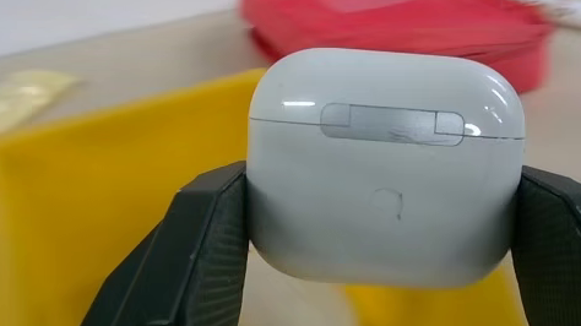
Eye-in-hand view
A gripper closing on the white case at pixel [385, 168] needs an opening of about 2.0 in.
